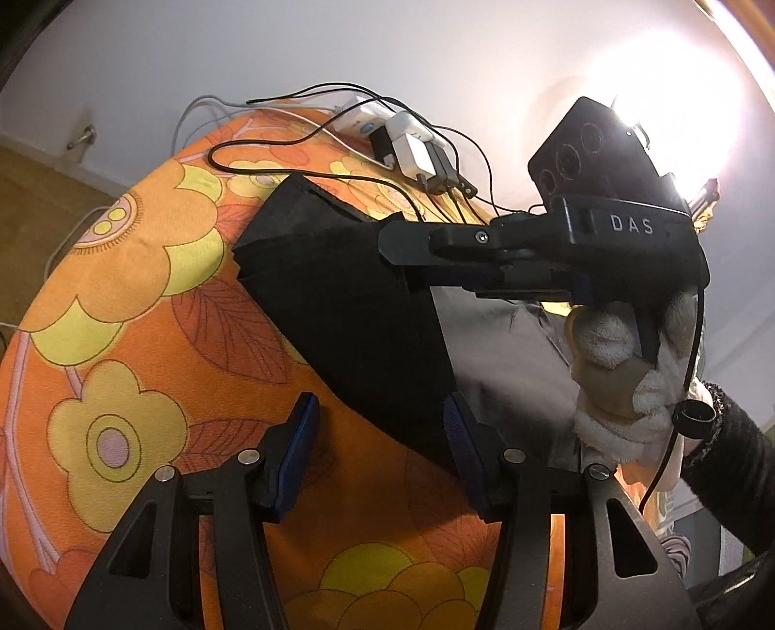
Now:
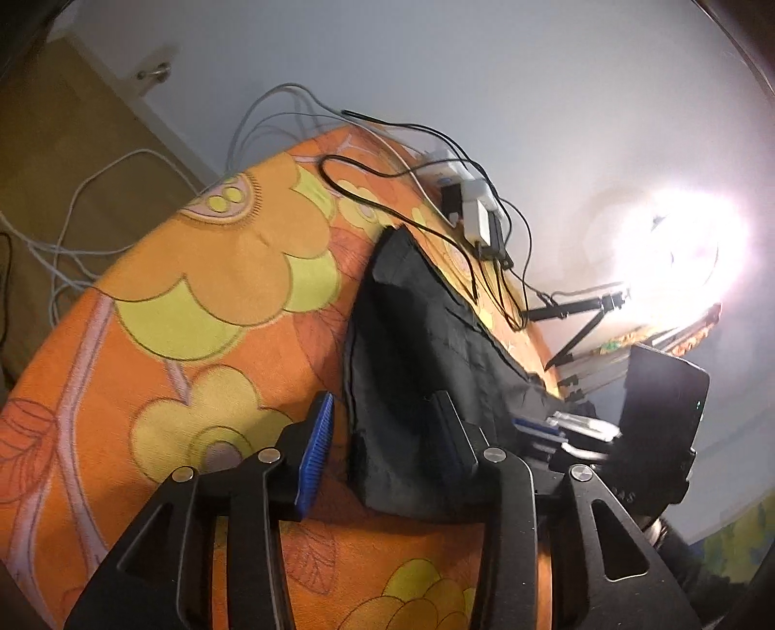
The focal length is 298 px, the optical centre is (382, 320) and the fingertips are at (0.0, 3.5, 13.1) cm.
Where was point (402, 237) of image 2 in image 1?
[291, 185]
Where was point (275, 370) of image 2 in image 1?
[153, 354]
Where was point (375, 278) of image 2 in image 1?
[255, 236]
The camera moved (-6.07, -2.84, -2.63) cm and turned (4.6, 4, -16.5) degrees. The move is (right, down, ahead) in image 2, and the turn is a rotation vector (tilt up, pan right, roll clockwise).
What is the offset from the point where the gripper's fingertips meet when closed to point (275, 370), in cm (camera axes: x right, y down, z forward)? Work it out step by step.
In image 1: (153, 354)
Lens distortion: too large to triangulate
Depth by eye ≈ 11.8 cm
Right of the camera ≈ -4.4 cm
Down from the camera ≈ 2.1 cm
Offset = (right, down, depth) - fingertips = (-4.4, 2.1, 11.8) - (0.0, 3.5, 13.1) = (-4.4, -1.4, -1.3) cm
Is that point where the fingertips would close? maybe
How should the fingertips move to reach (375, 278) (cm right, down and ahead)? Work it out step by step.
In image 1: (255, 236)
Lens distortion: small
Corrected for the turn = (255, 236) rotated by (-4.6, -4, 16.5) degrees = (260, 223)
Shift in x = 260 - 375 = -115 px
Pixels from centre = 260 - 382 = -122 px
Depth = (focal length · move right - pixels from centre · move ahead) / shift = (298 · (-6.07) - (-122) · (-2.63)) / (-115) = (-1808.86 - 320.86) / (-115) = -2129.72 / (-115) = 18.5 cm
Right of the camera = (x - centre x) · depth / focal length = (375 - 382) · 18.5 / 298 = -0.4 cm
Down from the camera = (y - centre y) · depth / focal length = (278 - 320) · 18.5 / 298 = -2.6 cm
Offset = (right, down, depth) - fingertips = (-0.4, -2.6, 18.5) - (0.0, 3.5, 13.1) = (-0.4, -6.1, 5.4) cm
Is that point where the fingertips would close? no
